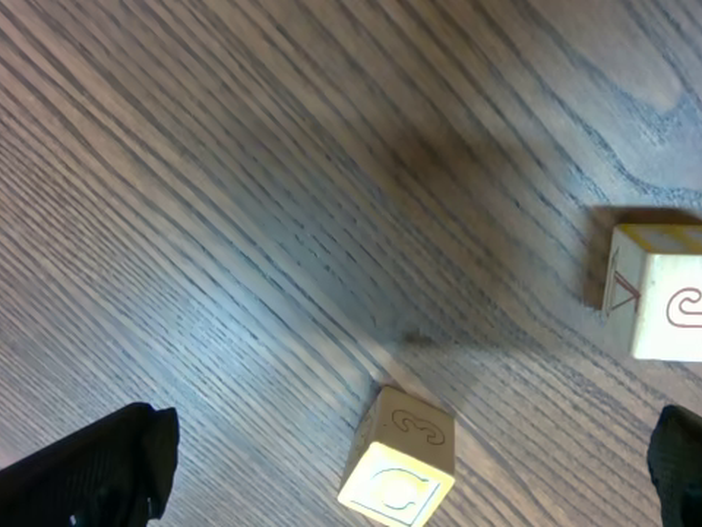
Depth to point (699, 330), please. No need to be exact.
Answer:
Roughly 12 centimetres.
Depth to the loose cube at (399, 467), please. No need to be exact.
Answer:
Roughly 15 centimetres.
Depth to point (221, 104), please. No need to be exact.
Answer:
Roughly 15 centimetres.
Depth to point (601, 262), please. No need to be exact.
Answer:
Roughly 15 centimetres.
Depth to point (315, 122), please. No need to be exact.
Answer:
Roughly 15 centimetres.
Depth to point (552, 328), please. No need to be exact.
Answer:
Roughly 16 centimetres.
